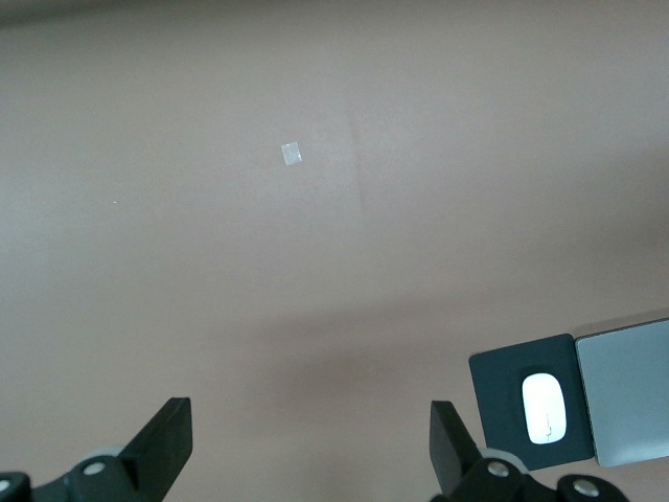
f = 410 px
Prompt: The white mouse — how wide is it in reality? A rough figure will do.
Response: 6 centimetres

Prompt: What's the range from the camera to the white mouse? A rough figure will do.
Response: 61 centimetres

